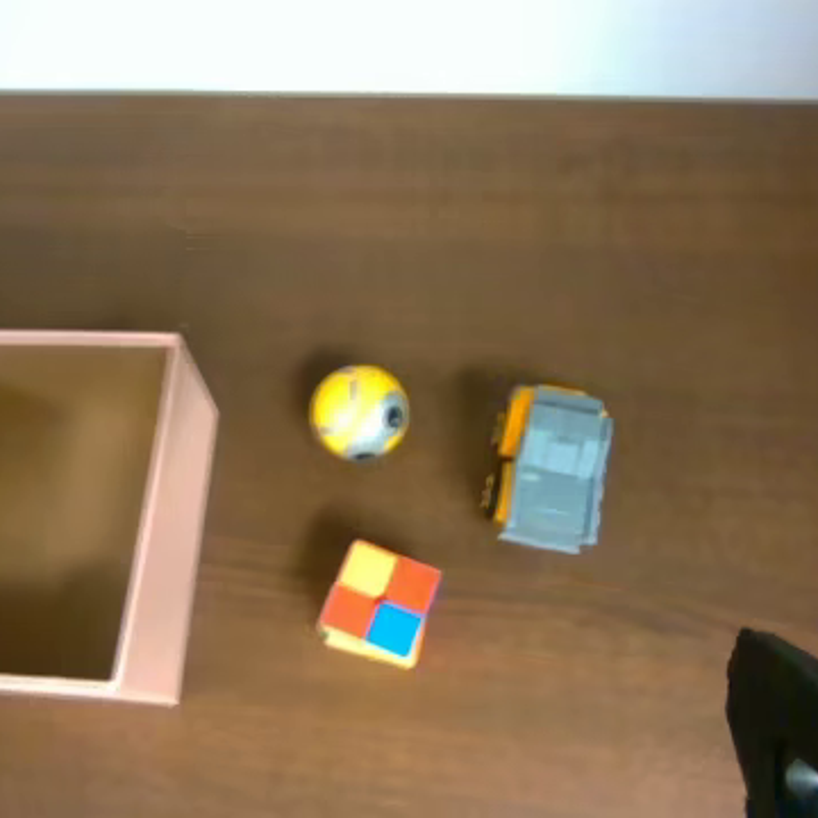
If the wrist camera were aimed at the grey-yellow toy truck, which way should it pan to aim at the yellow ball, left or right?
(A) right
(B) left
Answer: (B)
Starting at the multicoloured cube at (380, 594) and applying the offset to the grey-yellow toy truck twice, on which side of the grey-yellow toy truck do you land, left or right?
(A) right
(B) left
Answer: (A)
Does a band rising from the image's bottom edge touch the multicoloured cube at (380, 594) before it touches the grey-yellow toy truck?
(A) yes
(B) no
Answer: (A)
